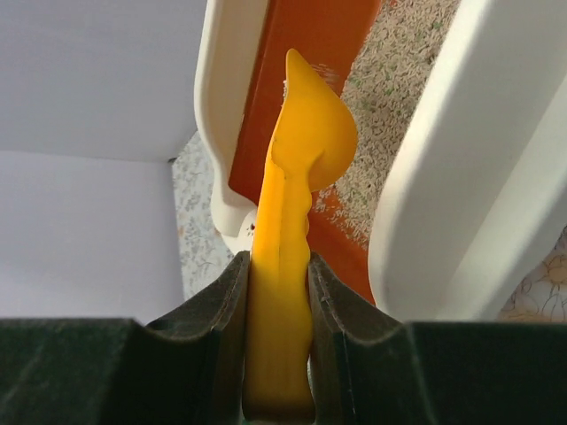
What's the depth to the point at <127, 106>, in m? 0.710m.
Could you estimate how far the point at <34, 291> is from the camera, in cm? 72.8cm.
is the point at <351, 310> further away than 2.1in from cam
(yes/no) Yes.
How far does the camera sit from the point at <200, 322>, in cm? 7.7cm.
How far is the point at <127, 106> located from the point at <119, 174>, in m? 0.247m.
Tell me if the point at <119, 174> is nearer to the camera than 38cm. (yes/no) No.
